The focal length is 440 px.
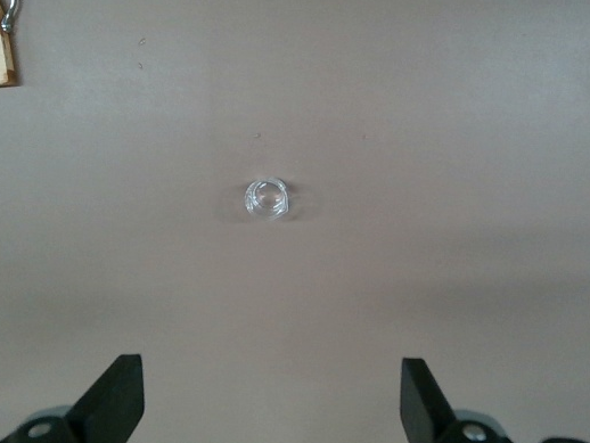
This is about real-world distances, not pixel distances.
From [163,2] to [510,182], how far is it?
0.48m

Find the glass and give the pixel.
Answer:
[268,197]

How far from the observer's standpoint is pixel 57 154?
22.10 inches

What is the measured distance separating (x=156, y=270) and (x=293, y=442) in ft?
1.01

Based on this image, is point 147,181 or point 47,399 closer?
point 147,181

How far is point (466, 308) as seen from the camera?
1.907ft

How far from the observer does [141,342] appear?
60.8cm

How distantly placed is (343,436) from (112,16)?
63.0cm

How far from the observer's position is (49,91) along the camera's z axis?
546mm

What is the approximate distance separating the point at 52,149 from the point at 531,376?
700 millimetres

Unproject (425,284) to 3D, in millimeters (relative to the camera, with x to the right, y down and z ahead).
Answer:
(171, 82, 577)

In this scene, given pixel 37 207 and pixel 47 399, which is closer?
pixel 37 207

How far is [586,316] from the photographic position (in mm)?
577

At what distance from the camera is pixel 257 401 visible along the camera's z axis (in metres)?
0.62

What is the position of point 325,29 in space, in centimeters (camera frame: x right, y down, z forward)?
(3.6, -23.1, 52.0)

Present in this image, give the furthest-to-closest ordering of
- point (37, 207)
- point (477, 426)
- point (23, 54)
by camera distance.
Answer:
1. point (37, 207)
2. point (23, 54)
3. point (477, 426)

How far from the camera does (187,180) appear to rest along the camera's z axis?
1.844 feet

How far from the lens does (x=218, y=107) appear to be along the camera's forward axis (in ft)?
1.78
